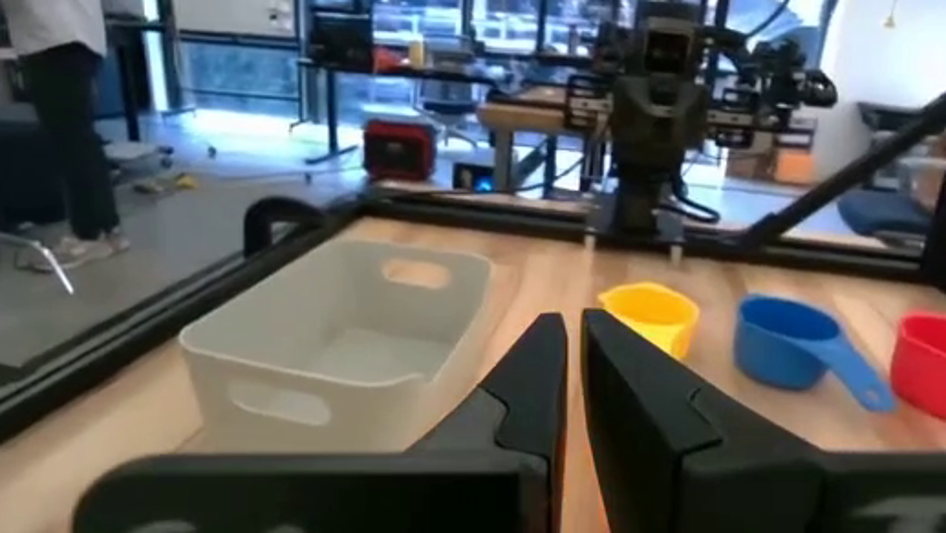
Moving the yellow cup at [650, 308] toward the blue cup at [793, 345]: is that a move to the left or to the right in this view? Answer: right
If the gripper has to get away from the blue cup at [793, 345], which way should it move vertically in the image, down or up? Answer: up
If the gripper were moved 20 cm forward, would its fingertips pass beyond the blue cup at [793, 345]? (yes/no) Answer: No.
